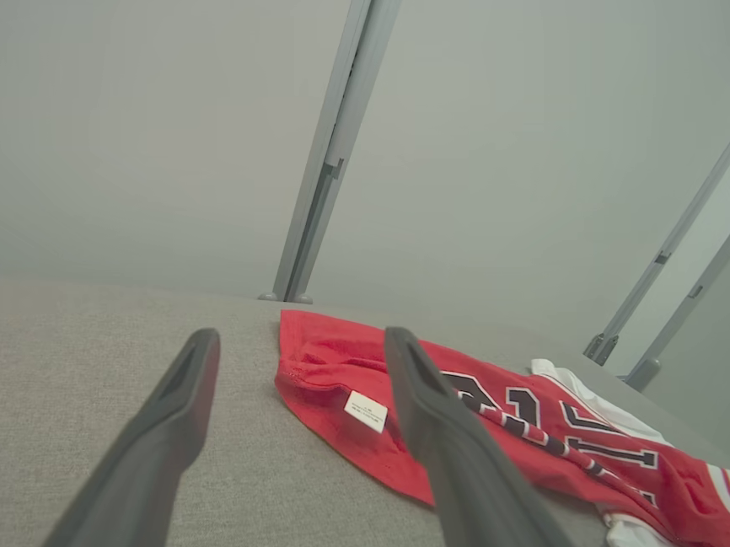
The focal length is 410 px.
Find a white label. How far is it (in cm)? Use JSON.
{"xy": [366, 409], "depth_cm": 26.0}
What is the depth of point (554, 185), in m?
0.853
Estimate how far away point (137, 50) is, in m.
0.518
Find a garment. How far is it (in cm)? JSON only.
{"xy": [583, 449], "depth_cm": 29.3}
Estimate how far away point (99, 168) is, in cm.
56.7
